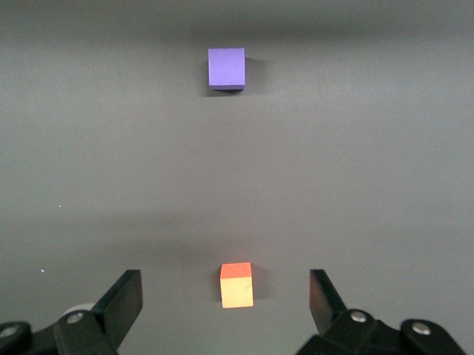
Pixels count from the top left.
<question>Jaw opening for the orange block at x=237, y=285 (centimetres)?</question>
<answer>6.3 cm.</answer>
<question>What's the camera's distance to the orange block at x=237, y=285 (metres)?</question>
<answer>0.554 m.</answer>
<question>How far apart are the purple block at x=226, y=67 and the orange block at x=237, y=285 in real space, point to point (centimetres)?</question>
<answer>40.4 cm.</answer>
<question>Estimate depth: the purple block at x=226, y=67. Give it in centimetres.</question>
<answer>48.9 cm.</answer>
